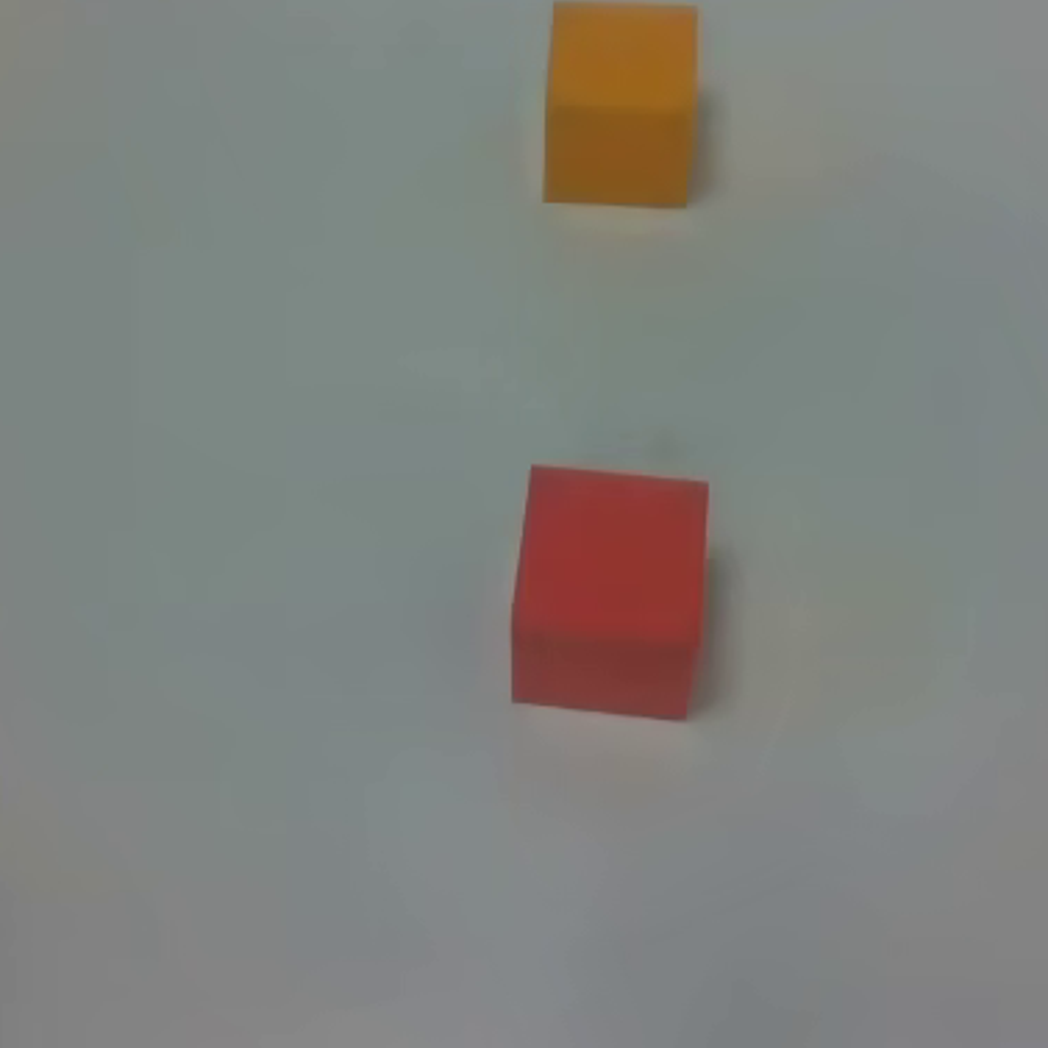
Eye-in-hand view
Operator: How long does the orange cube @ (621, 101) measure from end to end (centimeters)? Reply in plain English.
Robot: Judging from the image, the orange cube @ (621, 101) is about 5 cm long.
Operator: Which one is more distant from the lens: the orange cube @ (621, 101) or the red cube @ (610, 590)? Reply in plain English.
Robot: Between the orange cube @ (621, 101) and the red cube @ (610, 590), the greater distance from the camera belongs to the orange cube.
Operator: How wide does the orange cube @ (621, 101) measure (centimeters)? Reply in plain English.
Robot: Side to side, the width of the orange cube @ (621, 101) is about 4 cm.
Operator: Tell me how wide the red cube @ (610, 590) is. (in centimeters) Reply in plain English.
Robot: The estimated width of the red cube @ (610, 590) is 4 cm.
